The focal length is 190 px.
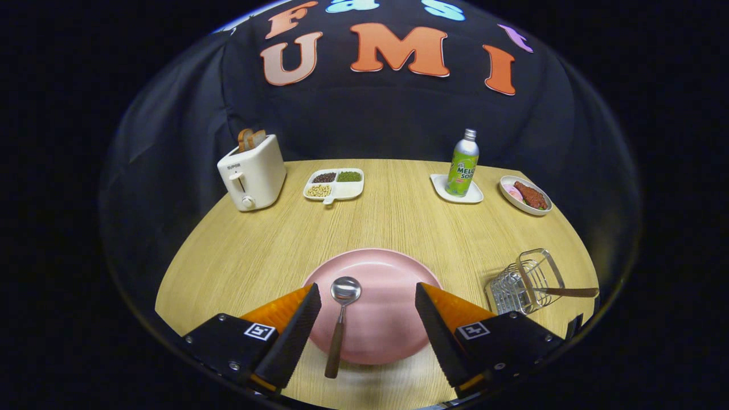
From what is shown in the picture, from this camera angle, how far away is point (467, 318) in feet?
0.26

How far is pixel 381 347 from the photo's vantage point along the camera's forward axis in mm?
173

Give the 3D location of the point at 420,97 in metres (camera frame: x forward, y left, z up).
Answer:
(0.527, -0.180, 0.469)

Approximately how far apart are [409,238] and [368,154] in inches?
19.22

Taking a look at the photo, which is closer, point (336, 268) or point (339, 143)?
point (336, 268)

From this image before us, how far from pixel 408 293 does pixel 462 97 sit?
0.73 meters

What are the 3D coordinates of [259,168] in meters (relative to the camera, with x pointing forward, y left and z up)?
(0.351, 0.243, 0.112)

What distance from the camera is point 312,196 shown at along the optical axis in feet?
1.42

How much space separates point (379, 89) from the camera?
0.52 metres

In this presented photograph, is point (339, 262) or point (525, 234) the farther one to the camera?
point (525, 234)

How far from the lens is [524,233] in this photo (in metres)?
0.32

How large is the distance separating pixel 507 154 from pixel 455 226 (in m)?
0.61

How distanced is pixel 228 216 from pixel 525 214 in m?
0.80

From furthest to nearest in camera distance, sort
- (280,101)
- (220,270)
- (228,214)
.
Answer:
(280,101), (228,214), (220,270)

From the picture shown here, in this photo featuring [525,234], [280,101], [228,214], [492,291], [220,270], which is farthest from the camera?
[280,101]

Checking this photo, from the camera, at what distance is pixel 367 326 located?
0.663 feet

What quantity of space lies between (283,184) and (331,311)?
0.44 m

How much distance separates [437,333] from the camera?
0.08 m

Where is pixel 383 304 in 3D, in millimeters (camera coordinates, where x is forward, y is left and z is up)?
(229, -20, -147)

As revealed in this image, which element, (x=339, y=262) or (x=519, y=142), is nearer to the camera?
(x=339, y=262)

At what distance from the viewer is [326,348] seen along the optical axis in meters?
0.16

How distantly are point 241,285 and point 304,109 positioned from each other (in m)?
0.69

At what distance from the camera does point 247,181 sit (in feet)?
1.14
